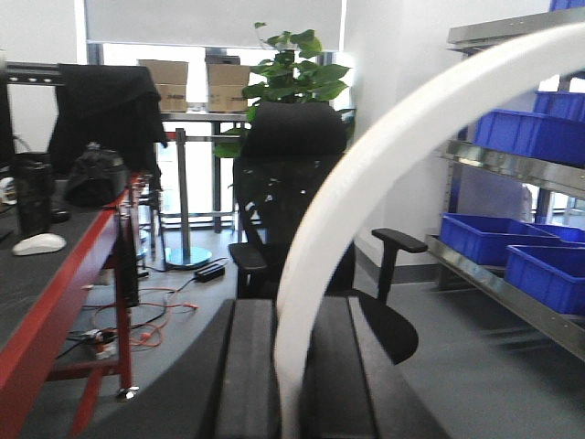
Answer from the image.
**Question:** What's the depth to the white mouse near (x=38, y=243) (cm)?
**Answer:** 102.9

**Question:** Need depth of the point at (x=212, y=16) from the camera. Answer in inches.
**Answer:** 110.2

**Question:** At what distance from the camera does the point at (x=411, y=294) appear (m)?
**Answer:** 2.500

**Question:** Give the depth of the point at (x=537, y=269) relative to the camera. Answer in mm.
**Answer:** 1759

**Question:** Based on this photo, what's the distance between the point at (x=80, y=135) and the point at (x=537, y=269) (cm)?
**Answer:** 183.4

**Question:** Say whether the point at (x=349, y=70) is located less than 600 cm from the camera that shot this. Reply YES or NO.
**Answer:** YES

